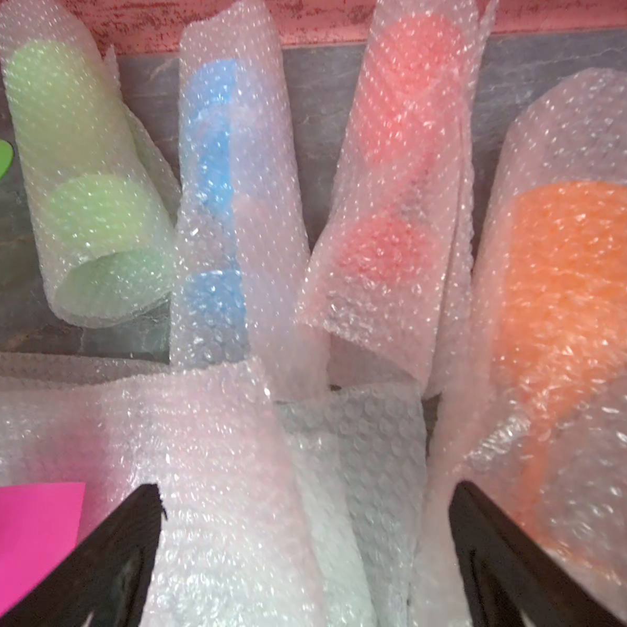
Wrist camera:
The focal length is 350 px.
The bubble wrap roll at (380, 297), left of the hand or right of it? Format: JSON Answer: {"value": "right"}
How far off is the bubble wrap roll at (380, 297) from whoever took this picture (inches)? Format: JSON Answer: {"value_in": 6.8}
Determine, in the wrist camera frame, whether the TCP must shift up or down to point straight at the bubble wrap roll at (380, 297). Format: JSON Answer: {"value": "up"}
